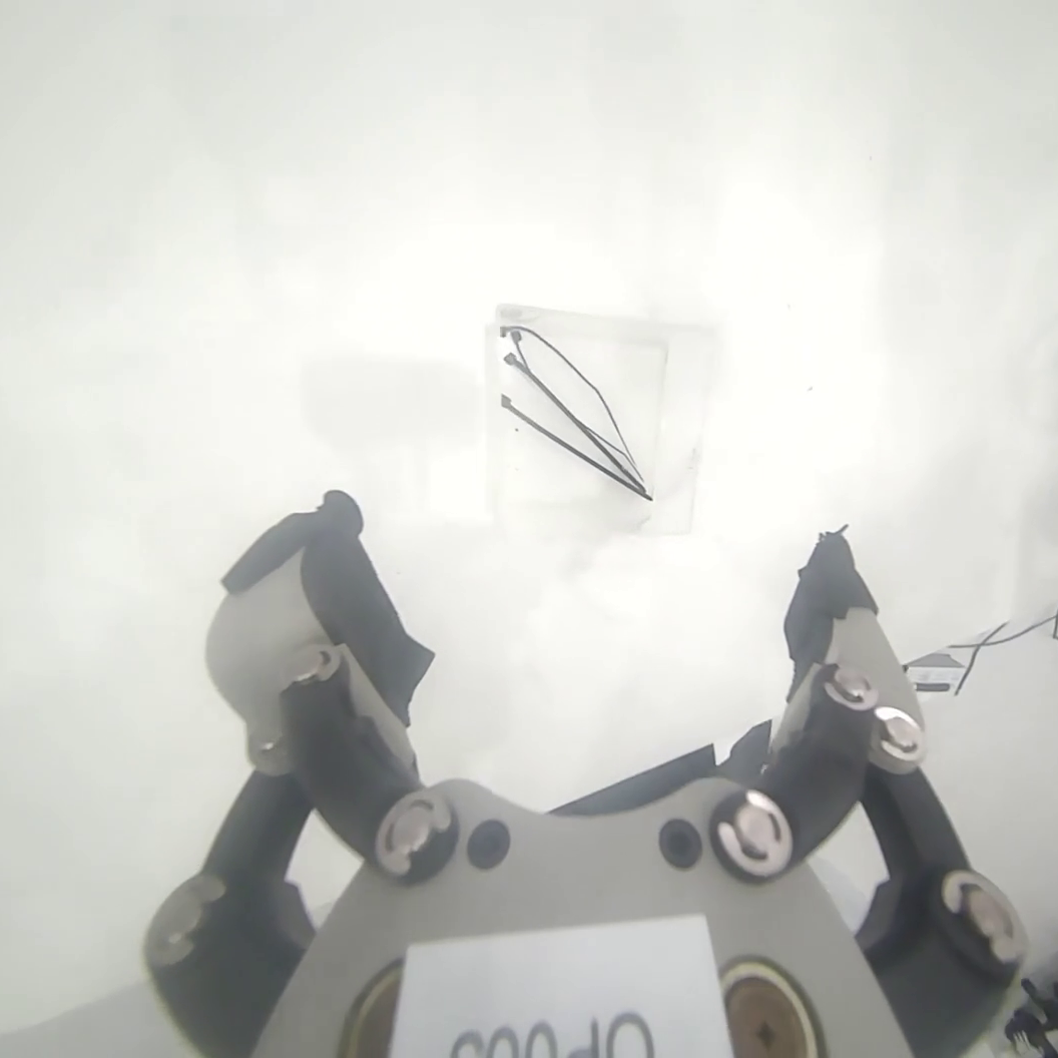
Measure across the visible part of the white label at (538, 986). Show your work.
Physical size ≈ 3.4 cm
Edges: (399, 986), (719, 986)
Apparent size = 719 − 399 = 320 px
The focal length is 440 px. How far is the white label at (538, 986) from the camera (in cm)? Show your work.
Depth = focal length × physical size ÷ apparent size = 440 × 3.4 ÷ 320 = 4.7 cm
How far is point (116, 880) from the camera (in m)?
0.236
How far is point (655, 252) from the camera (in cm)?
21.5
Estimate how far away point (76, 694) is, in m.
0.205
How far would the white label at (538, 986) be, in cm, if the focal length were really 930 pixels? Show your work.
Depth = focal length × physical size ÷ apparent size = 930 × 3.4 ÷ 320 = 9.9 cm
